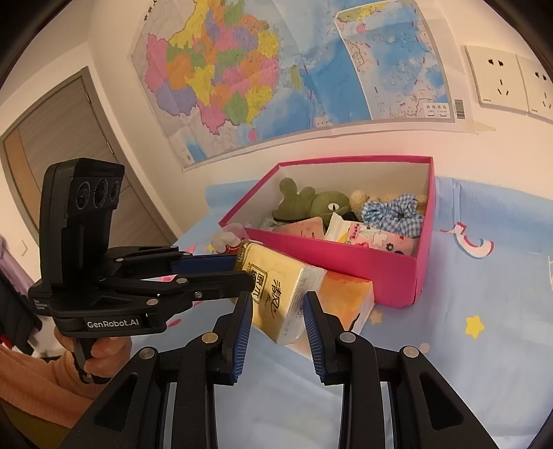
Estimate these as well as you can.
Q: Is the surface at column 192, row 102 more distant from the camera than 0.3 m? Reply YES or NO.
A: YES.
Q: More than 0.03 m between the camera and the surface at column 220, row 342? Reply YES or NO.
A: YES.
Q: which is nearer, the surface at column 183, row 369 or the surface at column 121, row 318
A: The surface at column 183, row 369.
Q: Distance of the surface at column 166, row 167 from the lens in m? Round it.
A: 0.91 m.
Q: Find the distance between the surface at column 142, row 263 and the camera. Measure in m. Round it.
A: 0.14 m.
Q: What is the depth value of the surface at column 131, row 293 in m? Round it.
A: 0.10 m.
